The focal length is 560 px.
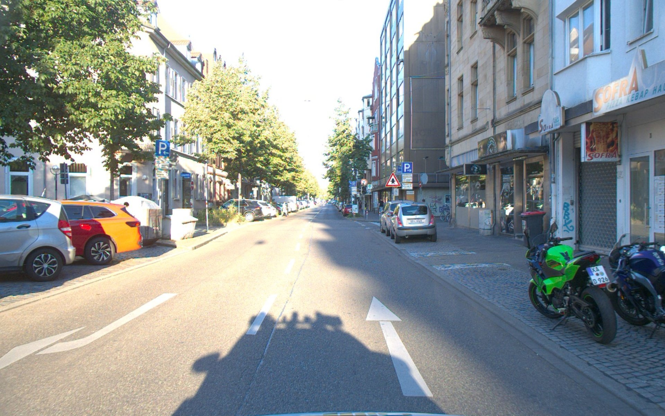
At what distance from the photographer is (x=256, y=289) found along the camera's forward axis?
10.1 metres

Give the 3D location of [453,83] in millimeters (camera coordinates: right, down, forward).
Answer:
(6468, -6477, 31255)

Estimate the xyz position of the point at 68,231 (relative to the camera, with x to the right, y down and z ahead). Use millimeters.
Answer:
(-5284, 500, 10977)

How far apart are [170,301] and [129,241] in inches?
222

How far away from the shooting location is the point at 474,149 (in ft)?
87.2

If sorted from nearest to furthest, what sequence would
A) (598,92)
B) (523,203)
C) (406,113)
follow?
(598,92), (523,203), (406,113)

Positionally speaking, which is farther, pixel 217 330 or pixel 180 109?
pixel 180 109

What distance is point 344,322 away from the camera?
290 inches

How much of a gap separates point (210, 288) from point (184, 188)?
145 feet

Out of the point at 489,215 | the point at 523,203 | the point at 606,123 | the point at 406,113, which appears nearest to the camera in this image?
the point at 606,123

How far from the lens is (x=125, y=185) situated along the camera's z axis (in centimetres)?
4279

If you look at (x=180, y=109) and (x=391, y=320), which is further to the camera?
(x=180, y=109)

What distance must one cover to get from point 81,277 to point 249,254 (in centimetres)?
633

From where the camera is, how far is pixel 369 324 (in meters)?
7.27

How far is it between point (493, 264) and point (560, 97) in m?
4.55

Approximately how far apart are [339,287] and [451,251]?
839 centimetres

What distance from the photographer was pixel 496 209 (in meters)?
23.4

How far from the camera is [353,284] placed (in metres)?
11.0

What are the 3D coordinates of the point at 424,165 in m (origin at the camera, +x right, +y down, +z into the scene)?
(8.05, -3.47, 51.98)

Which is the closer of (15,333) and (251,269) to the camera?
(15,333)

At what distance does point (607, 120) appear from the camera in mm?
14423

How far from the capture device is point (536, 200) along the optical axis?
19.9 metres

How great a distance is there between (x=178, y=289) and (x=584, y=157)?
32.1ft
